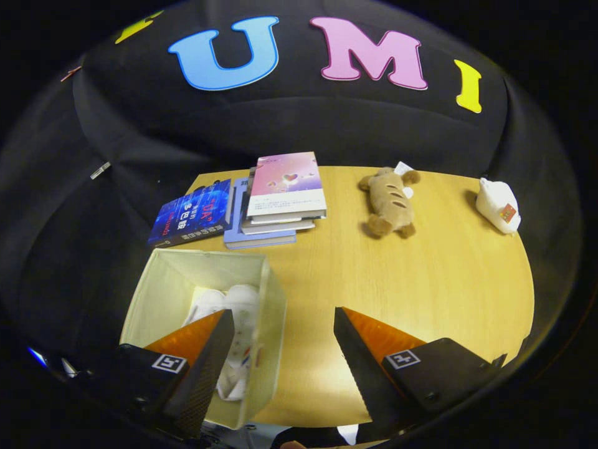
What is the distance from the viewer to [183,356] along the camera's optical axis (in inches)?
2.70

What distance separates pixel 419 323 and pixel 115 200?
3.571 ft

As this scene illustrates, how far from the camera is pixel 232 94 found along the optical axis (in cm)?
47.0

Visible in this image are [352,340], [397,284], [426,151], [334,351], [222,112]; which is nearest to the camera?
[352,340]

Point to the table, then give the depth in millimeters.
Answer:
[442,280], 345 millimeters

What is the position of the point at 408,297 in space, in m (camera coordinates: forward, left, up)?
(0.340, -0.219, -0.161)

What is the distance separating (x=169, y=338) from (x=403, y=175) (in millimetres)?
586

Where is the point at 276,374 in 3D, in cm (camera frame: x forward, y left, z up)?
(25.6, 3.2, -29.2)

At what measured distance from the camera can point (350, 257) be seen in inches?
16.54

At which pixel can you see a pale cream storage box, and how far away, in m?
(266, 323), 0.214 m

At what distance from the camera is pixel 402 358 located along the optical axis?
6.3 centimetres

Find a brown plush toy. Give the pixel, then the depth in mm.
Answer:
[392, 202], 426 mm

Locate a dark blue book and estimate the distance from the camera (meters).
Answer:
(192,215), 0.466 meters

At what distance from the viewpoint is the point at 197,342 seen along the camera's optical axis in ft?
0.280

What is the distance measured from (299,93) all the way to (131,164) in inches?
28.25

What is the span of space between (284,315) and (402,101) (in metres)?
0.727

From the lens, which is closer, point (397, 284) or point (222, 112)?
point (397, 284)

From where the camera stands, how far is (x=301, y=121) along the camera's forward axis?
0.557 m

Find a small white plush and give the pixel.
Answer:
(498,206)

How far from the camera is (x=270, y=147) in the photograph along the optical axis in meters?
0.645

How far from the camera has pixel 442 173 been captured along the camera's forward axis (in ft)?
2.151

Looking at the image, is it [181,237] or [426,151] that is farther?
[426,151]
